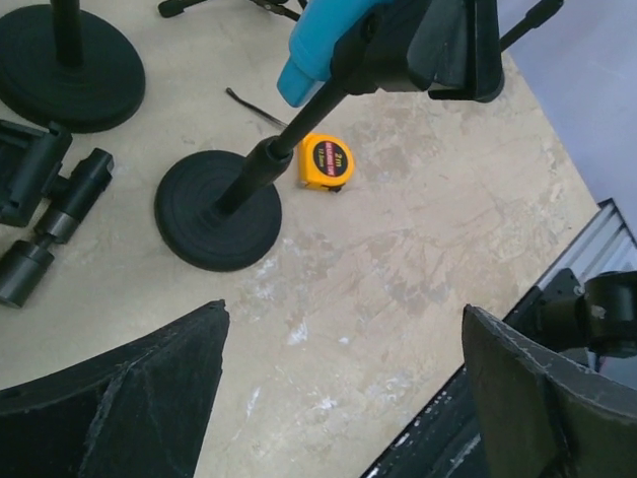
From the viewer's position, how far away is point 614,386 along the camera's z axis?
7.8 centimetres

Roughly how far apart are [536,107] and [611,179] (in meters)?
0.175

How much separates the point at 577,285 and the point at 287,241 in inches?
16.85

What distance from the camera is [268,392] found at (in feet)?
1.255

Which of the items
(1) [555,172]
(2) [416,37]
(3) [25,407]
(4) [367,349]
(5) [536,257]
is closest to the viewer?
(3) [25,407]

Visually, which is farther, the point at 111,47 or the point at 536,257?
the point at 536,257

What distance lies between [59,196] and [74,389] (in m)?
0.306

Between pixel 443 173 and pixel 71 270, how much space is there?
0.409m

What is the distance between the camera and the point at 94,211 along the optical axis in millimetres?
367

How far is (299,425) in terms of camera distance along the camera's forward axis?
1.265 ft

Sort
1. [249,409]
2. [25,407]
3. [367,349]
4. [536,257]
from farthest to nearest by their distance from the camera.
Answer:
[536,257] > [367,349] > [249,409] > [25,407]

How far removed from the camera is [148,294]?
36.6 centimetres

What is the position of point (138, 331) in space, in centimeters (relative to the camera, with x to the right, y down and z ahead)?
(-13.9, 7.2, 35.6)

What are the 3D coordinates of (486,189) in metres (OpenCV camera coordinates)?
(0.227, -0.067, 0.567)

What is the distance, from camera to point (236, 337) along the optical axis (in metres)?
0.385

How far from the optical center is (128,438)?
87 millimetres

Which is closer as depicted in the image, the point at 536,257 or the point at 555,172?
the point at 536,257

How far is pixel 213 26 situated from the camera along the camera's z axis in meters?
0.458

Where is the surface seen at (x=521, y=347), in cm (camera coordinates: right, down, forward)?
(4.9, 2.6, 9.9)

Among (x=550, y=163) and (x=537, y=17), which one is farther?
(x=550, y=163)

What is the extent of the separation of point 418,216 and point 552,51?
39.7 centimetres

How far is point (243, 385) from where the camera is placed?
0.377 m

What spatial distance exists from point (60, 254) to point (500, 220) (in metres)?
0.489
